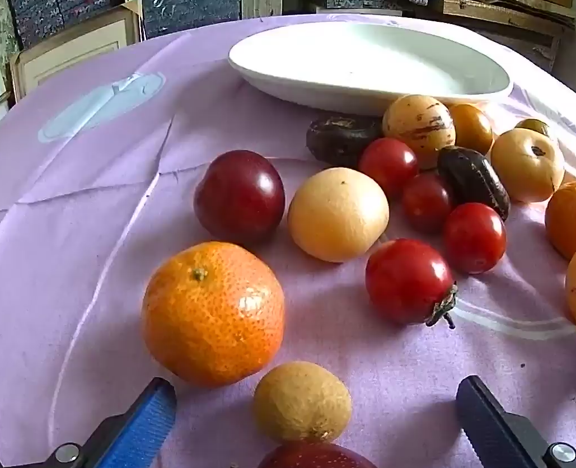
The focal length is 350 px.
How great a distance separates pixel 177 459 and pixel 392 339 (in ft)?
0.285

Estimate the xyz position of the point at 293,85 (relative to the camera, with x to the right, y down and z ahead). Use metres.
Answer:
(0.002, -0.098, 0.212)

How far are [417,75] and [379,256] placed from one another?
0.259 metres

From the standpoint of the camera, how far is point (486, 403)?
0.076 meters

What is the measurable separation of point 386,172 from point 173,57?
1.318 feet

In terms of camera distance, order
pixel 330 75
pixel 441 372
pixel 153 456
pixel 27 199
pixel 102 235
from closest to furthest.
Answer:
pixel 153 456, pixel 441 372, pixel 102 235, pixel 27 199, pixel 330 75

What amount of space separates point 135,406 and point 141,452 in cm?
1.4

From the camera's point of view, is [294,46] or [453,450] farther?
[294,46]

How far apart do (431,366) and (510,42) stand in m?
1.647

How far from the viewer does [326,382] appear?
89 millimetres

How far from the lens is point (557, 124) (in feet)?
0.834

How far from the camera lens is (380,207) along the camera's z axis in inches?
5.21

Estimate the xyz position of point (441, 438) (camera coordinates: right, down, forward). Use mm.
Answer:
(49, 65, 89)

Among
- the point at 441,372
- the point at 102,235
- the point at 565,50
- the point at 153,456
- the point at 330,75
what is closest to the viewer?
the point at 153,456

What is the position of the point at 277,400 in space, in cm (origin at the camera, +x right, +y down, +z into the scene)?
(-0.3, 4.4, 8.4)

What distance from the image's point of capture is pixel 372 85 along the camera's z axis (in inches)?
10.38

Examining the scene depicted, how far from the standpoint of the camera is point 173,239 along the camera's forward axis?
0.158 metres

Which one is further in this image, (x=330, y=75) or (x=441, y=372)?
(x=330, y=75)

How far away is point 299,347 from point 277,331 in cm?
2.0

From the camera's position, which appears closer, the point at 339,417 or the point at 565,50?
the point at 339,417

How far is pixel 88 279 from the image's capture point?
0.147 meters

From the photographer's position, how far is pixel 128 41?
42.41 inches

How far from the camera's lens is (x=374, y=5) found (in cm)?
113.8
